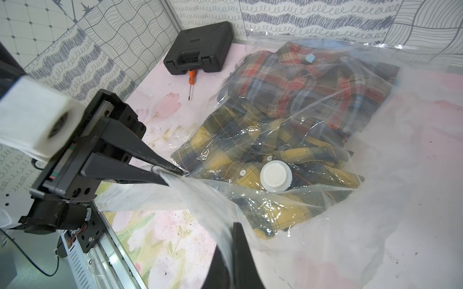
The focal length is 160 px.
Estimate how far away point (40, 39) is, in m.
0.494
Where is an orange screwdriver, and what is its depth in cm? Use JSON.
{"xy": [192, 72], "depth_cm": 60.3}
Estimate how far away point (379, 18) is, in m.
0.365
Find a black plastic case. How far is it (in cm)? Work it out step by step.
Location: (201, 44)
Edge pixels: (164, 58), (230, 44)
Size in pixels = sqrt((230 - 164)**2 + (58 - 44)**2) = 67 px
Actual size ~ 25.5 cm
Depth = focal length * actual size / size in pixels = 160 * 25.5 / 67 = 60.9 cm
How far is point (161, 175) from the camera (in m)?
0.160
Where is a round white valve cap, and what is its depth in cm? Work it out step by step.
Location: (277, 185)
Edge pixels: (260, 176), (291, 176)
Size in pixels = 291 - 260 = 31 px
Actual size ~ 5.1 cm
Depth = focal length * actual size / size in pixels = 160 * 5.1 / 31 = 26.3 cm
